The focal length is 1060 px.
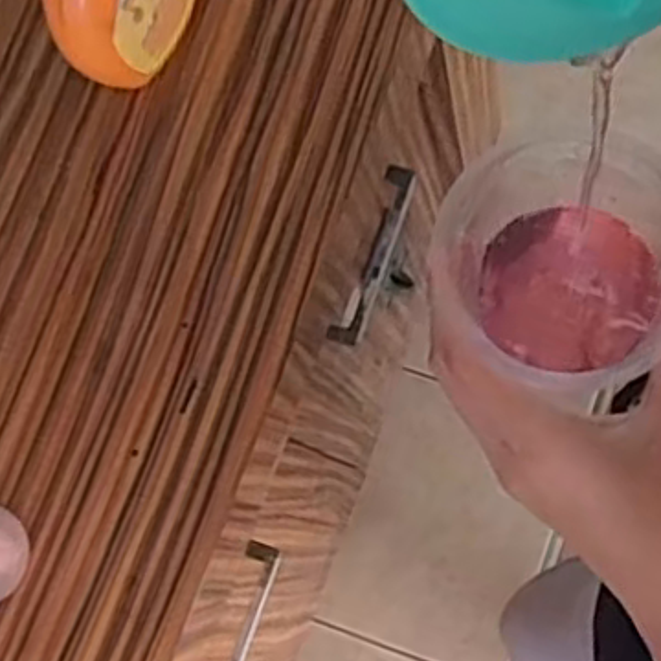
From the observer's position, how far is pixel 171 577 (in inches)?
24.62

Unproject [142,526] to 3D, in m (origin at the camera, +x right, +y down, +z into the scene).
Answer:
(-0.108, 0.114, 0.630)

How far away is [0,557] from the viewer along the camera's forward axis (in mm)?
614

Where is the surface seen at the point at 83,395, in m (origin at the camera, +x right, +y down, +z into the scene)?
(-0.145, 0.039, 0.646)

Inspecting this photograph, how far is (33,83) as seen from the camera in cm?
67.5

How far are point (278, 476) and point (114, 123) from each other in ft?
0.958

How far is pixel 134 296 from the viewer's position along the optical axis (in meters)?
0.653

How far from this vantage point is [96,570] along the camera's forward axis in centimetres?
62.6

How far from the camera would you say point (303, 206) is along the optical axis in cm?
65.6

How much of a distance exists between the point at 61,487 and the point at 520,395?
380mm

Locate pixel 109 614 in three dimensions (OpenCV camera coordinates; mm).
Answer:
(-125, 162, 620)

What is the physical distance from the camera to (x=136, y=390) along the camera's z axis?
2.107ft

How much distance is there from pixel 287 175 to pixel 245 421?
153 mm

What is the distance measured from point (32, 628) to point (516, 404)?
396mm

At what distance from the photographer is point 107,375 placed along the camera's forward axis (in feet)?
2.122

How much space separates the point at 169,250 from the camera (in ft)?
2.153

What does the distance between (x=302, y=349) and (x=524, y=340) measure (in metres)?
0.288

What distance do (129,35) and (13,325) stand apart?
0.186 m
